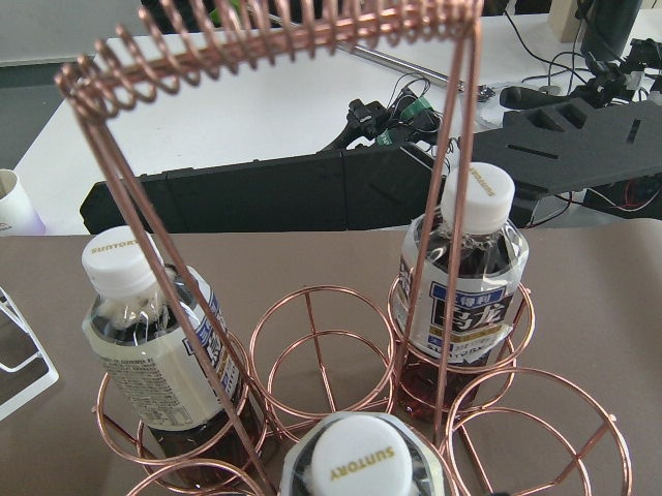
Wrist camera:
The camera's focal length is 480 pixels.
nearer of point <109, 400> and point <62, 308>: point <109, 400>
point <218, 403> vs point <378, 441> nearer camera: point <378, 441>
point <387, 427> depth (from camera): 5.9 inches
point <390, 282> distance from lens: 17.7 inches
true distance point <109, 400> to point <390, 282>: 10.2 inches
point <265, 478> camera depth: 9.4 inches
